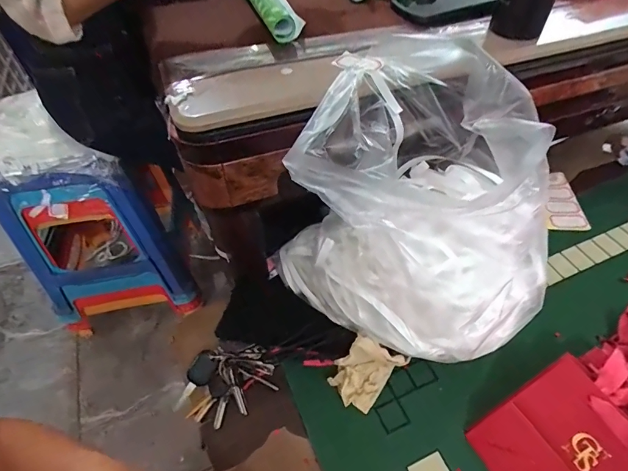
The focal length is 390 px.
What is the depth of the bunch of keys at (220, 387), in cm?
47.3
